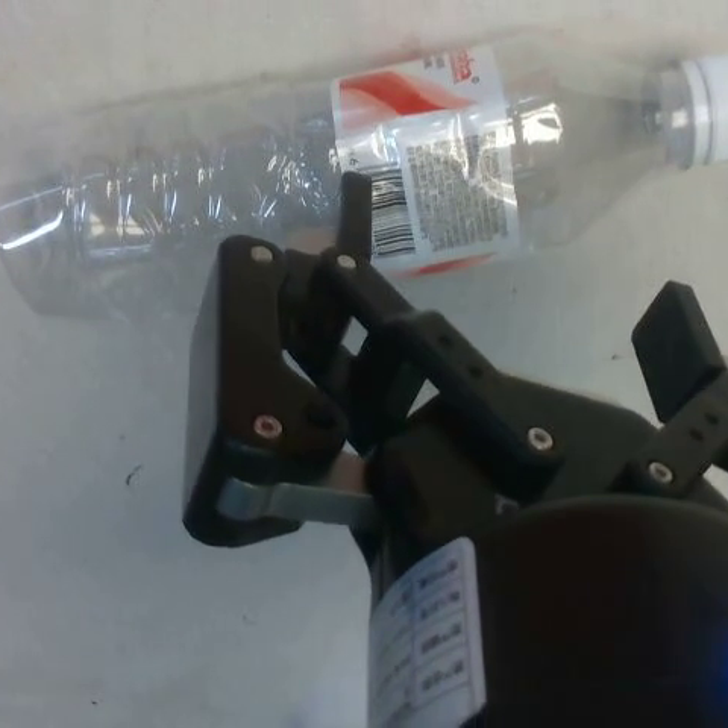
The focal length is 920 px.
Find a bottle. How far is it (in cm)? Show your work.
Location: (495, 147)
Edges: (358, 73), (391, 268)
Size in pixels = sqrt((391 - 358)**2 + (268 - 73)**2) = 198 px
Actual size ~ 5.7 cm
Depth = focal length * actual size / size in pixels = 920 * 5.7 / 198 = 26.5 cm
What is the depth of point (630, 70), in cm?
30.8
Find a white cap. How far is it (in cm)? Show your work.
Location: (721, 84)
Edges: (715, 57), (726, 158)
Size in pixels = sqrt((726 - 715)**2 + (158 - 57)**2) = 102 px
Actual size ~ 2.9 cm
Depth = focal length * actual size / size in pixels = 920 * 2.9 / 102 = 26.2 cm
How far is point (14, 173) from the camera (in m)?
0.324
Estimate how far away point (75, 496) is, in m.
0.440
